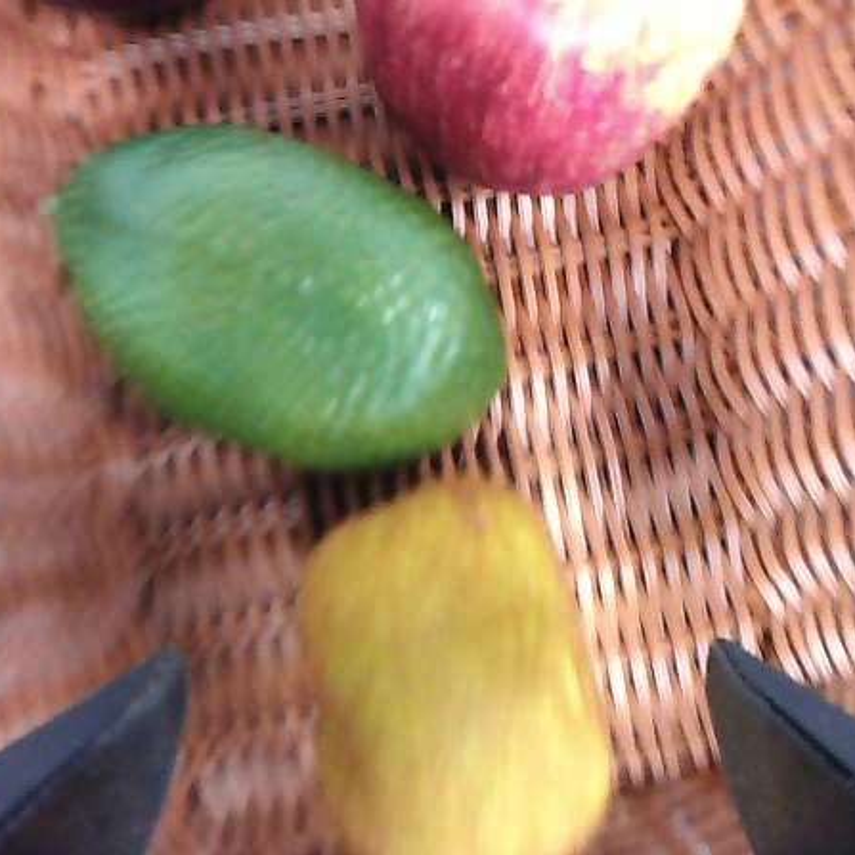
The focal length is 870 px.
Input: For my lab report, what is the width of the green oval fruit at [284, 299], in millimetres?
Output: 53mm
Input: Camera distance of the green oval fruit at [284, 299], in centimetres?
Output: 14cm
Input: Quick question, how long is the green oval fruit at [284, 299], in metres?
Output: 0.09m
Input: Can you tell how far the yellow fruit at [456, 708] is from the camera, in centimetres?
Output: 14cm
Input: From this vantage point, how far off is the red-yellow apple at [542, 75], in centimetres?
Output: 14cm
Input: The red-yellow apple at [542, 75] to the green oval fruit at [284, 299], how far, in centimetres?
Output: 6cm
